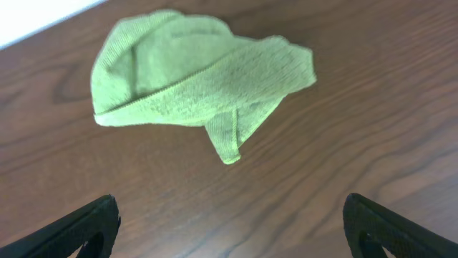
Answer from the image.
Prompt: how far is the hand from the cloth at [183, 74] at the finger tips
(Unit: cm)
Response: About 16.8 centimetres from the cloth at [183, 74].

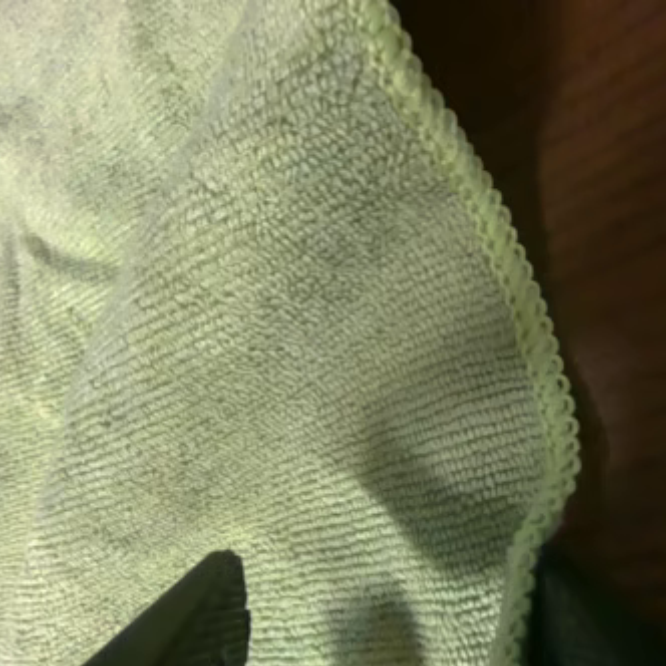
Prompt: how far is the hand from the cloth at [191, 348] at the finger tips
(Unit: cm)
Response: About 5.7 centimetres from the cloth at [191, 348].

